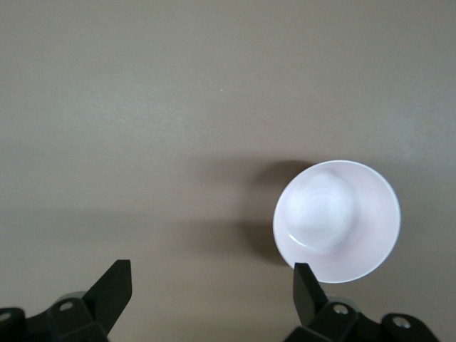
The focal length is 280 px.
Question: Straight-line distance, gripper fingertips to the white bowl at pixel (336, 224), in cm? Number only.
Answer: 19.2

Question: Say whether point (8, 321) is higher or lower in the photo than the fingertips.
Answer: lower

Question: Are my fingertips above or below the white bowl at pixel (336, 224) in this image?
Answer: below

